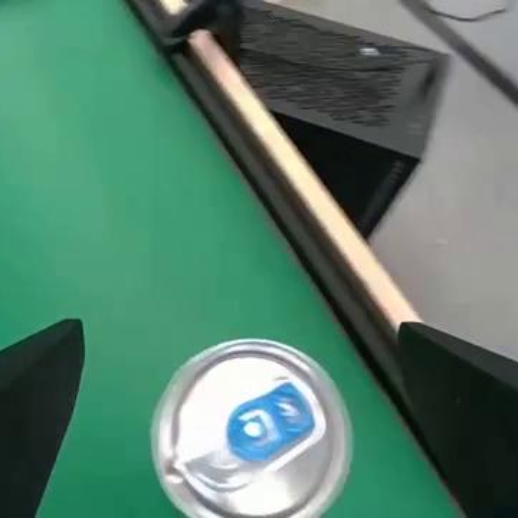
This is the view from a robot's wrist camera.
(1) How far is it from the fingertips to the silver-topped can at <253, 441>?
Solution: 3.2 cm
